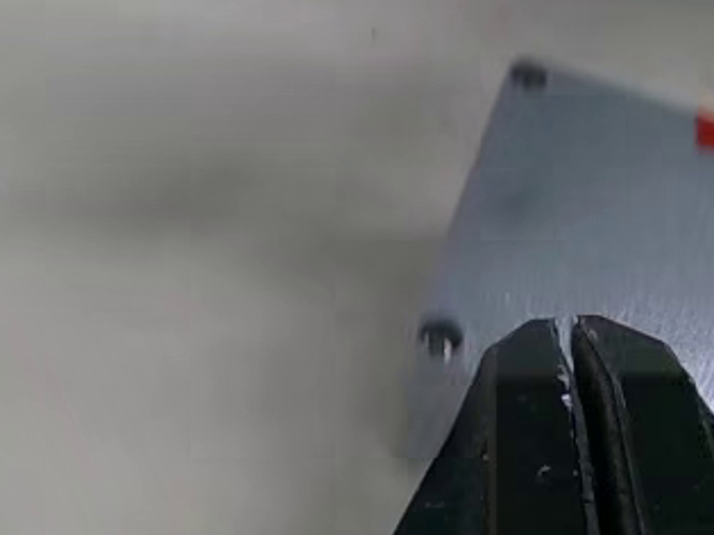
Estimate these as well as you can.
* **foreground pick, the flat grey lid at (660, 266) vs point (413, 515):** Point (413, 515)
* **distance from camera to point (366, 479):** 187 millimetres
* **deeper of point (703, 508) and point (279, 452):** Point (279, 452)
